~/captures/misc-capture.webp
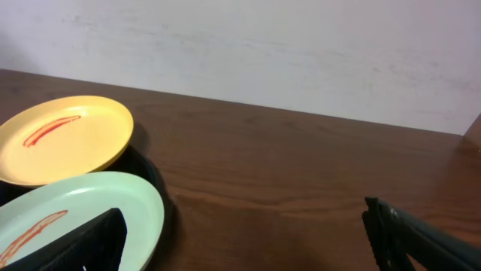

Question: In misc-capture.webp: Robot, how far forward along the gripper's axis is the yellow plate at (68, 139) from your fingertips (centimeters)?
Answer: 25.2 cm

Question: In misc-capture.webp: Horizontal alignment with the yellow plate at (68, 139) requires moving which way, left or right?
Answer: Left

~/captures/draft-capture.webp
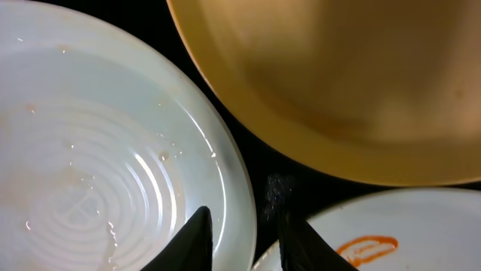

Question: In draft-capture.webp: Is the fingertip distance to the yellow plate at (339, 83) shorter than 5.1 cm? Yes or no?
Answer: No

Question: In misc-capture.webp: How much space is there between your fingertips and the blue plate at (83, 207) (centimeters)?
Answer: 25.5 cm

